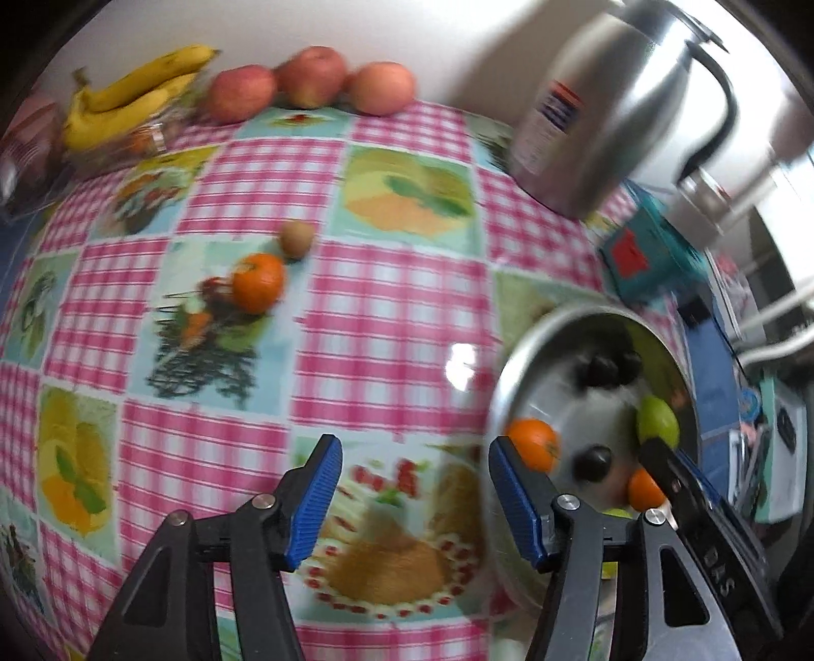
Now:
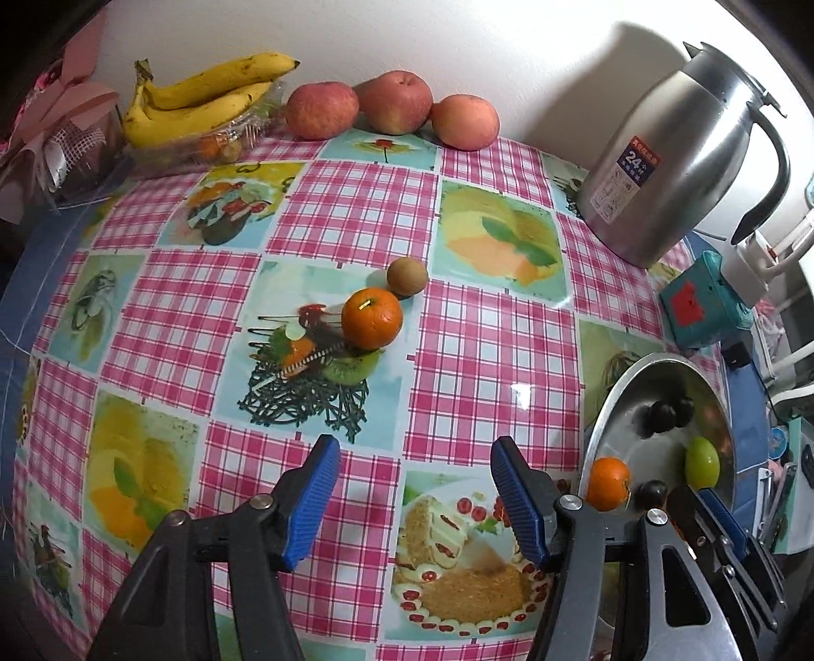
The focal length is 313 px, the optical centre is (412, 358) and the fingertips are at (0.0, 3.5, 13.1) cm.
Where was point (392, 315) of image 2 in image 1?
[271, 277]
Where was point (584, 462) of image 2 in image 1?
[494, 423]
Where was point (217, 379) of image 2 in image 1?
[130, 358]
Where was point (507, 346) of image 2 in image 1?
[406, 302]
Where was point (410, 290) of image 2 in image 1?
[298, 252]
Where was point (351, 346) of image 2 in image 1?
[243, 313]
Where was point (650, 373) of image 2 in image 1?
[582, 326]
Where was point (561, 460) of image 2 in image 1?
[472, 422]
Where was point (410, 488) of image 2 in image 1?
[299, 455]
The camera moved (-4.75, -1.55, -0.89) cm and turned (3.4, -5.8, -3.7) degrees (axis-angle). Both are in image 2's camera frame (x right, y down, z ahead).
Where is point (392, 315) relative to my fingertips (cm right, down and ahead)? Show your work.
Same point in image 1: (271, 277)
Lens distortion: too large to triangulate
Depth ≈ 17.5 cm
Right of the camera = (x - centre x) × depth / focal length = (392 - 412) × 17.5 / 313 = -1.1 cm
Down from the camera = (y - centre y) × depth / focal length = (315 - 358) × 17.5 / 313 = -2.4 cm
From the fingertips = (right, down, depth) - fingertips = (-1.1, -2.4, 17.5) - (0.0, 3.5, 13.1) = (-1.1, -5.9, 4.4) cm
Between the fingers? no
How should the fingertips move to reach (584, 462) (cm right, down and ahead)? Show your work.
Same point in image 1: (494, 423)
Lens distortion: too large to triangulate
Depth ≈ 15.3 cm
Right of the camera ≈ 9.9 cm
Down from the camera ≈ 6.0 cm
From the fingertips = (right, down, depth) - fingertips = (9.9, 6.0, 15.3) - (0.0, 3.5, 13.1) = (9.9, 2.5, 2.2) cm
Between the fingers? no
